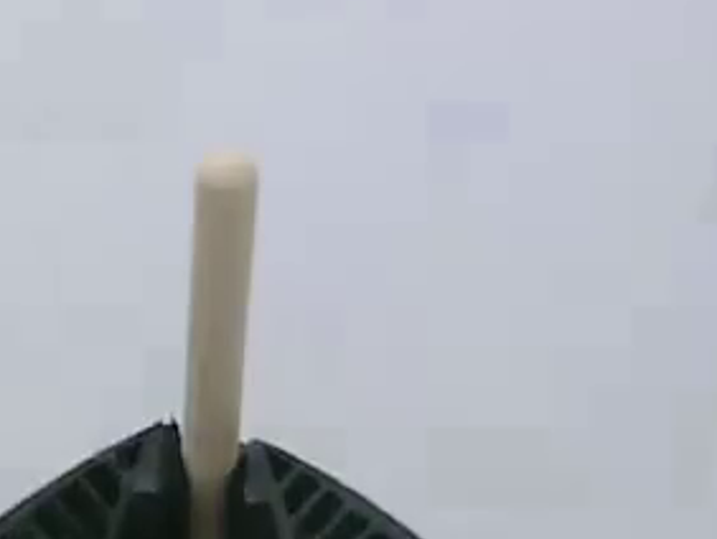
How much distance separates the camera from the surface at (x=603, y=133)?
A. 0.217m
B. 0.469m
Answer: B.
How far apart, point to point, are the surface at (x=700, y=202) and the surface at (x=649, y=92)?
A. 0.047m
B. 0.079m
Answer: A.
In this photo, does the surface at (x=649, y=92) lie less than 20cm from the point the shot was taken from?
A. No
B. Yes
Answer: A.
